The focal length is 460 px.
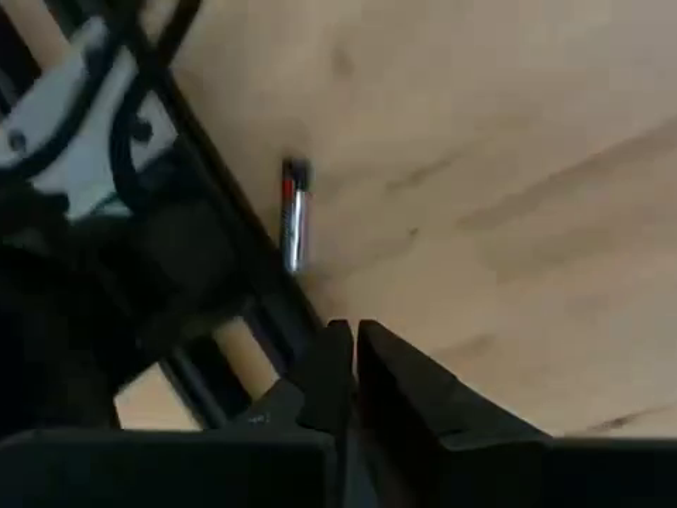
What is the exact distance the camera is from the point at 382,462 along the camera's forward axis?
77 mm

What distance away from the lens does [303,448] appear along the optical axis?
0.113 ft

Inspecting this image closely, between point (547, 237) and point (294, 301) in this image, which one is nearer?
point (547, 237)

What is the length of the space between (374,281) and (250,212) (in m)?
0.052

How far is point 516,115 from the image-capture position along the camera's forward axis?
0.139 m

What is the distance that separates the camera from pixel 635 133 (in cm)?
13.4

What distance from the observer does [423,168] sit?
150mm

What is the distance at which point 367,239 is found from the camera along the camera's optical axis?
0.529ft

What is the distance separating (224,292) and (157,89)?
7.6 centimetres

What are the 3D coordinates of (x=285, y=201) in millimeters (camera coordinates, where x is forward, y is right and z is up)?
(165, -20, 19)

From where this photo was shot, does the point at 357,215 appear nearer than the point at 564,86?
No

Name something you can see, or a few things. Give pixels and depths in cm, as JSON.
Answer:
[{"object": "battery", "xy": [294, 216], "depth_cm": 16.5}, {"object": "black frame rail", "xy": [224, 212], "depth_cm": 16.5}]

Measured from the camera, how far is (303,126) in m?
0.155

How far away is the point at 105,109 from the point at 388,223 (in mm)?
109

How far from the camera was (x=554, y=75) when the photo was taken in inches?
5.27

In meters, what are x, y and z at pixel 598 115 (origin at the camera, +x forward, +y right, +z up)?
(0.134, 0.072, 0.039)

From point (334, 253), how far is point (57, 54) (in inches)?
5.22
